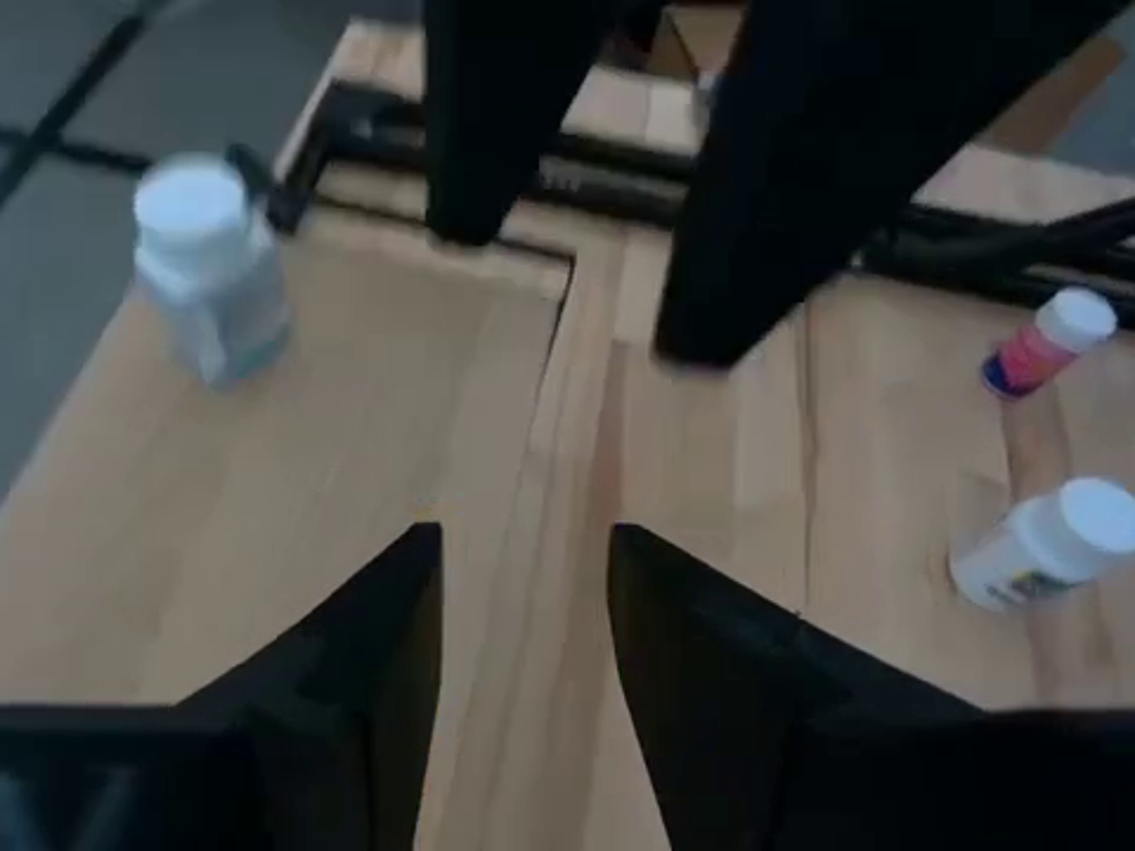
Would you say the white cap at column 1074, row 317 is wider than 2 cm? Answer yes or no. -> yes
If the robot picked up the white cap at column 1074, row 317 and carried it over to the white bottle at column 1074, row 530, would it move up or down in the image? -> down
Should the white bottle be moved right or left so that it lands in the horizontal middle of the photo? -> left
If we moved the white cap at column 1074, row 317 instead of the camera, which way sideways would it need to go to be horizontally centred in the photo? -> left
